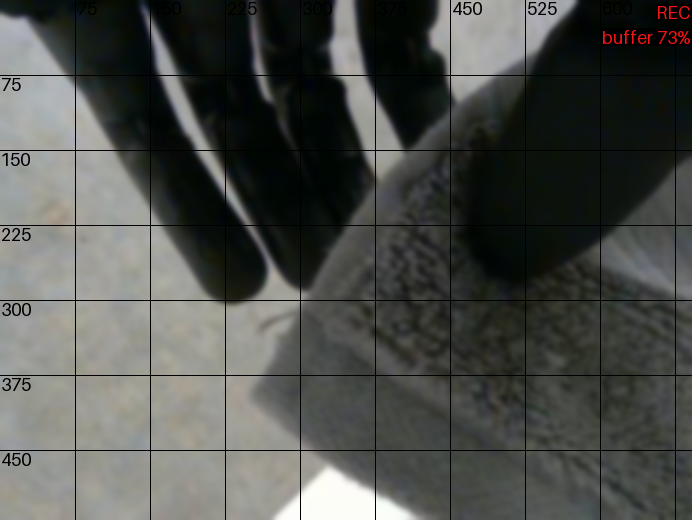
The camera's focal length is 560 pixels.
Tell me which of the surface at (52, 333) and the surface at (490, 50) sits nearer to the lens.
The surface at (52, 333).
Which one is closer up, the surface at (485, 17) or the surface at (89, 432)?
The surface at (89, 432).
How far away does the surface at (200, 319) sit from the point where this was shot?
Approx. 0.616 m.
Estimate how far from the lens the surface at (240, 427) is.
Approx. 0.638 m.
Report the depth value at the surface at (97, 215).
Approx. 0.580 m.
